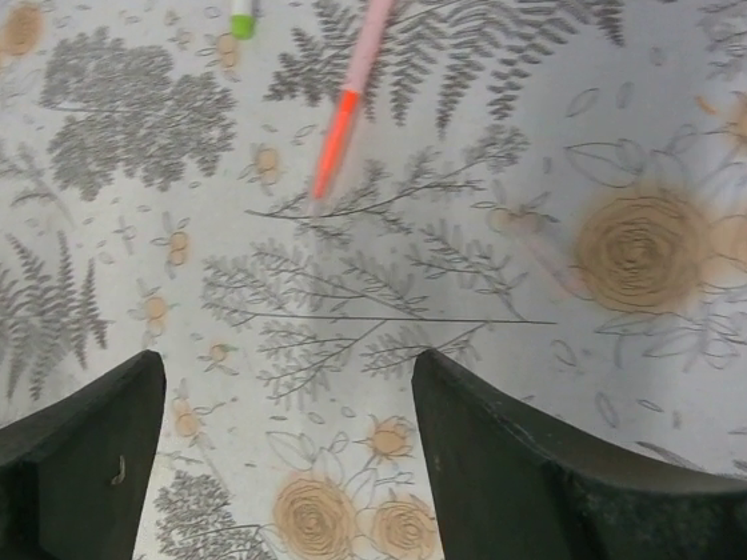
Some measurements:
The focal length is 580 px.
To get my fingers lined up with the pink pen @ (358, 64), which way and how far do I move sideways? Right: 2.8 centimeters
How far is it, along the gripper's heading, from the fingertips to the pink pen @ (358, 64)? 14.0 centimeters
